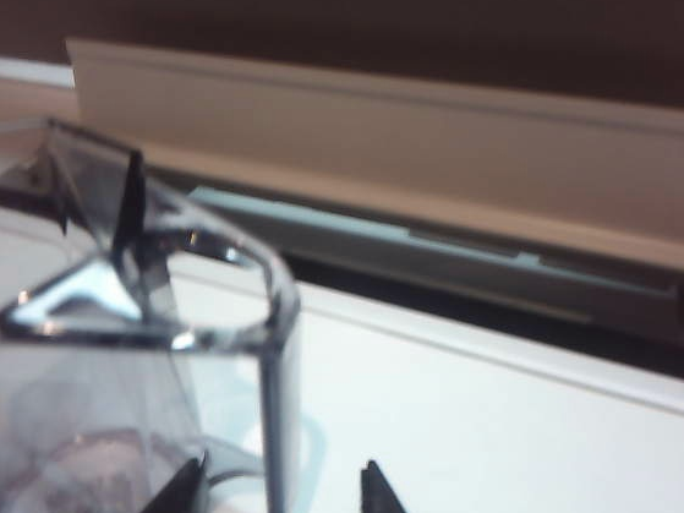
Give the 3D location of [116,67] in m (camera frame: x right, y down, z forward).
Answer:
(-0.132, -0.110, 0.328)

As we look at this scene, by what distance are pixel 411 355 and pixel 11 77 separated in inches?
16.24

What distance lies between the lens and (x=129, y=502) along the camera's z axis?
0.159m

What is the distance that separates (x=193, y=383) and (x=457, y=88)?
0.173 metres

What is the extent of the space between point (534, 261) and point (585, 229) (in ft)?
0.122

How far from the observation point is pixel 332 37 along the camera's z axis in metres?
0.303

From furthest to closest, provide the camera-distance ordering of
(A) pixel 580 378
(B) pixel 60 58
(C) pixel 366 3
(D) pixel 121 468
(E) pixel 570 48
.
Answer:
(B) pixel 60 58, (C) pixel 366 3, (E) pixel 570 48, (A) pixel 580 378, (D) pixel 121 468

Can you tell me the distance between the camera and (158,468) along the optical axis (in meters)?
0.168

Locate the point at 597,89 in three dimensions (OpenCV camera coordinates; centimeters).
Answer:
(12.1, -7.9, 26.6)

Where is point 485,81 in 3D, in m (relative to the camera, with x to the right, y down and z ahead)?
(0.072, -0.089, 0.284)

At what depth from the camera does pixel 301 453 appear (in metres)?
0.174

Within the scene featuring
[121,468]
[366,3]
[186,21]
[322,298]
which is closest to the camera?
[121,468]

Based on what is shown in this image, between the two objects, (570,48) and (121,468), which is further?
(570,48)

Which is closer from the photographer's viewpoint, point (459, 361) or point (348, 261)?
point (459, 361)

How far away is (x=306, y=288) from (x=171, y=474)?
0.306 feet

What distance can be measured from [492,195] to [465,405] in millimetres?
125

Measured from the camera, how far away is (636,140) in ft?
0.788

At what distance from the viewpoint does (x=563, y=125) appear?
24.8 cm

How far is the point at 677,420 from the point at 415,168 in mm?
161

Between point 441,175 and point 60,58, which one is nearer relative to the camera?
point 441,175

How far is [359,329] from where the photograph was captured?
0.215m

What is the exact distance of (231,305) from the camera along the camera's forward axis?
8.99 inches

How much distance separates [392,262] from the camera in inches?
9.76
